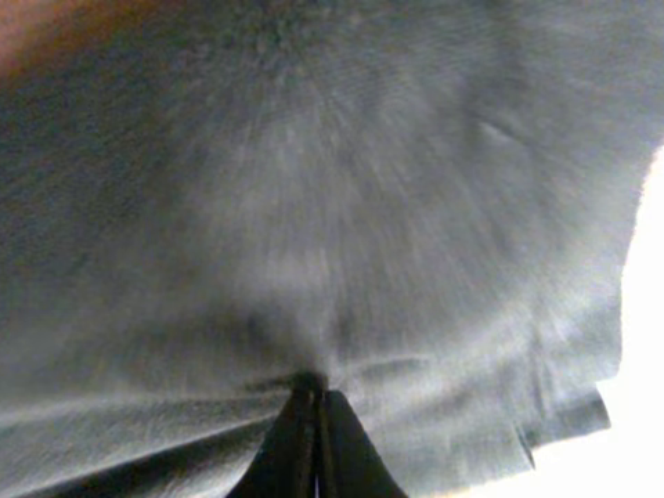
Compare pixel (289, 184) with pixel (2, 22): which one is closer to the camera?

Pixel (2, 22)

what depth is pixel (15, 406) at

10.7 cm

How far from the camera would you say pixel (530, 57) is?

9.0 cm

